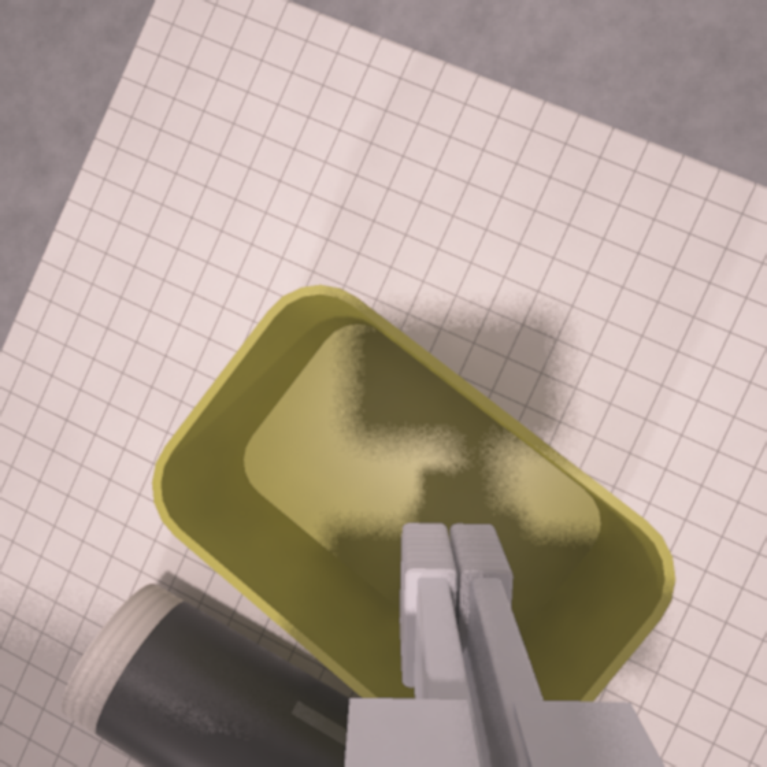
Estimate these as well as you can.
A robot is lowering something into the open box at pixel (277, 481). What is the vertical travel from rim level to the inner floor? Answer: Roughly 3.0 inches
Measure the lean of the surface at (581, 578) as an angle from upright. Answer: Roughly 0 degrees
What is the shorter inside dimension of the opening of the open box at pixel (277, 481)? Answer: Roughly 3.4 inches
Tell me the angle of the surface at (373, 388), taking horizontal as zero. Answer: Roughly 0 degrees
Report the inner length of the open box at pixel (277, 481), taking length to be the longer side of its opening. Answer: Roughly 5.4 inches
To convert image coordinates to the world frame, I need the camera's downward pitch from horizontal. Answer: Roughly 83 degrees
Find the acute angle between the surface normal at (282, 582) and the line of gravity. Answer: Roughly 90 degrees
